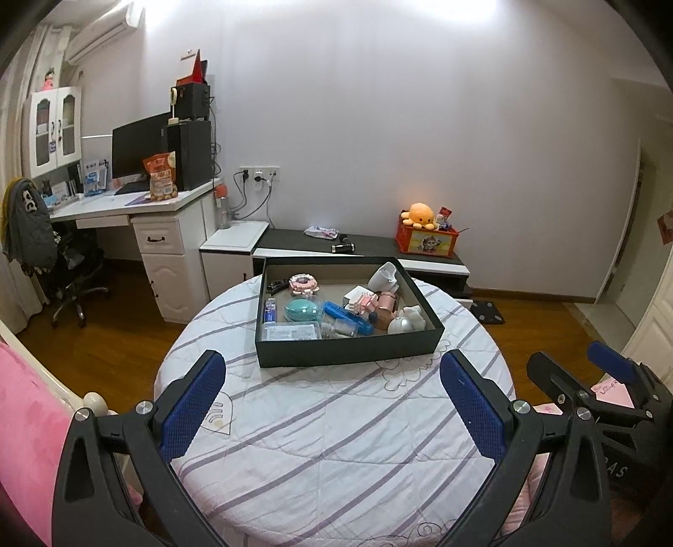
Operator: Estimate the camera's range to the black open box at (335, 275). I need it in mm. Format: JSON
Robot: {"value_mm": 551}
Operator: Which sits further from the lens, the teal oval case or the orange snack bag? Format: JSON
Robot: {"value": "orange snack bag"}
